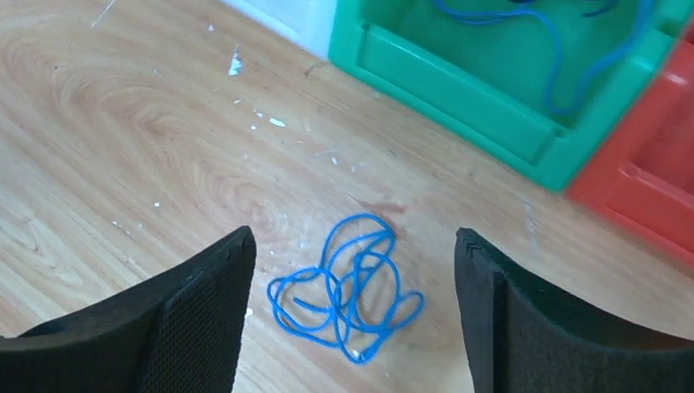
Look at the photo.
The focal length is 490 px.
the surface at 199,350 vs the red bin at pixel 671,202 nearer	surface at 199,350
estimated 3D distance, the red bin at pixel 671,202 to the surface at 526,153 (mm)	57
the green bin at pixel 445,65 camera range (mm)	201
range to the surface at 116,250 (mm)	272
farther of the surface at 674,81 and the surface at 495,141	surface at 495,141
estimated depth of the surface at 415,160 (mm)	245
